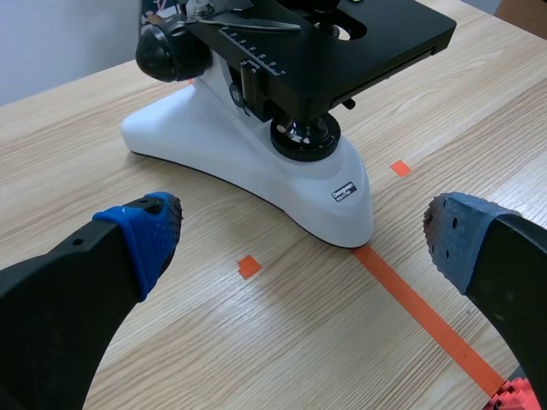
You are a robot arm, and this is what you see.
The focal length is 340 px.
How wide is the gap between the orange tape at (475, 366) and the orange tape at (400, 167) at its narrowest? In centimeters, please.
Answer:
approximately 11 cm
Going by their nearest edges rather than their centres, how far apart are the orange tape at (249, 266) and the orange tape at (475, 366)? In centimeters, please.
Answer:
approximately 9 cm
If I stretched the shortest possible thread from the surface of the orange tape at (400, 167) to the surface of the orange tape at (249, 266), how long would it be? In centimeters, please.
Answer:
approximately 20 cm
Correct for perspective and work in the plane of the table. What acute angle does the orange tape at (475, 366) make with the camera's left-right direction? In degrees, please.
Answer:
approximately 53 degrees
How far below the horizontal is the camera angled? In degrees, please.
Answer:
approximately 55 degrees
